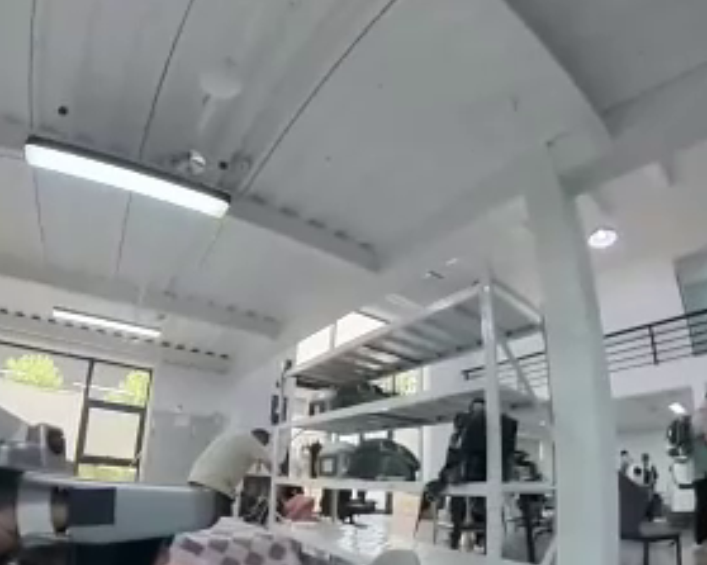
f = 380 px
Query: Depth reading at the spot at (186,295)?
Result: Roughly 4.24 m from the viewpoint.
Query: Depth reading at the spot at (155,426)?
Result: Roughly 4.97 m from the viewpoint.
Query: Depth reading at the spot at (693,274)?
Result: Roughly 6.22 m from the viewpoint.
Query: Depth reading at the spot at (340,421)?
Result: Roughly 2.42 m from the viewpoint.
